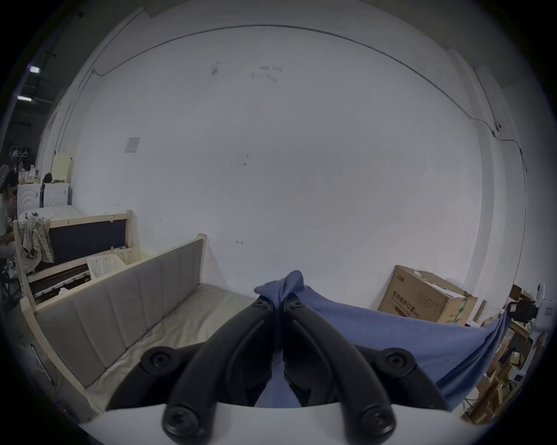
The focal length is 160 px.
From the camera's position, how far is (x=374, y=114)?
98.4 centimetres

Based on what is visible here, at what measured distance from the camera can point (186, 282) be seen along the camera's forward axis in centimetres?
89.7

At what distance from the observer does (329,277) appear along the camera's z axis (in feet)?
3.74

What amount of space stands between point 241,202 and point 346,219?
0.74 m

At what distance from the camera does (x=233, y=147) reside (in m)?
1.07

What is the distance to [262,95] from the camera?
1019 millimetres

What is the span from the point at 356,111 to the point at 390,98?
465mm

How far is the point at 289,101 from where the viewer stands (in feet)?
3.34

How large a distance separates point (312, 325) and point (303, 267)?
3.667 feet

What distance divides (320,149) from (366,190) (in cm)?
43.7

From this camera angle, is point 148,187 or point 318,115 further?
point 148,187

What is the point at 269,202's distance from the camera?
1108 millimetres

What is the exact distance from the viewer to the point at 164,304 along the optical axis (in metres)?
0.67

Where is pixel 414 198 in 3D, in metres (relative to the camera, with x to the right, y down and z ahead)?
(1.101, -0.201, 1.032)

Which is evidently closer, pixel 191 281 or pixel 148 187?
pixel 191 281

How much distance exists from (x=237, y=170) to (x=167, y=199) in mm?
631

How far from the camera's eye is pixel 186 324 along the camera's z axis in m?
0.68

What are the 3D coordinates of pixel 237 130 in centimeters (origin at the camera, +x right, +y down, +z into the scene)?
(-29.9, -68.0, 105.7)

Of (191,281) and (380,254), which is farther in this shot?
(380,254)

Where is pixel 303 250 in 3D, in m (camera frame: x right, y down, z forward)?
(0.173, 0.189, 1.130)

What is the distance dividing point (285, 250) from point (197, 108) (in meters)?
1.34
